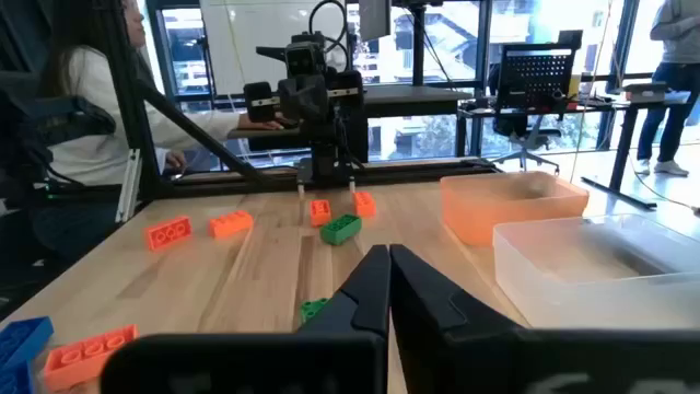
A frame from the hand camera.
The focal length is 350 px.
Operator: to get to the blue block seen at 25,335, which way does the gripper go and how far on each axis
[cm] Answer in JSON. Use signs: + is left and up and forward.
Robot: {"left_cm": 31.5, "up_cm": -17.6, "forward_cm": 16.0}
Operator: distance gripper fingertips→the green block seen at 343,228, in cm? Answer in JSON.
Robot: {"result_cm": 41.3}
